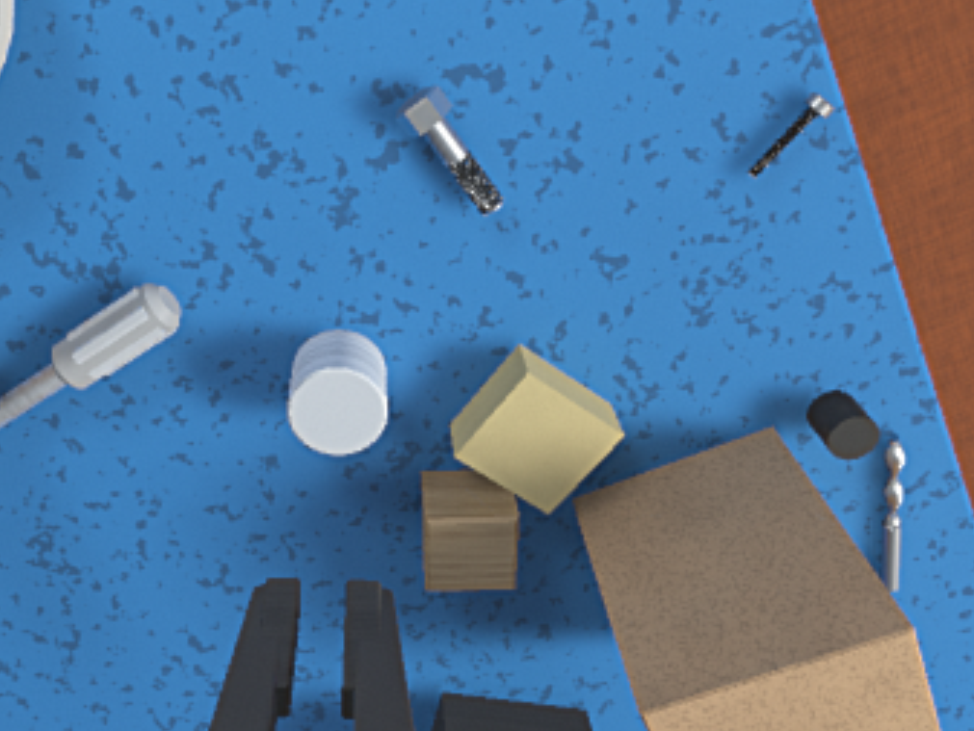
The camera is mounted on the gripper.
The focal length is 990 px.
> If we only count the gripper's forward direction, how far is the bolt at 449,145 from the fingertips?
12.3 centimeters
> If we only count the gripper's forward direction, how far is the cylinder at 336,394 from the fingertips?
10.6 centimeters
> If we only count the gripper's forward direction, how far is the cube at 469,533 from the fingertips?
10.5 centimeters
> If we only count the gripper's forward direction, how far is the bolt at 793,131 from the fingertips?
12.9 centimeters
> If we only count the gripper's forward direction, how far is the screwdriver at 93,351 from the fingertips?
11.6 centimeters
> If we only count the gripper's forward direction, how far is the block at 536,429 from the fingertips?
11.4 centimeters
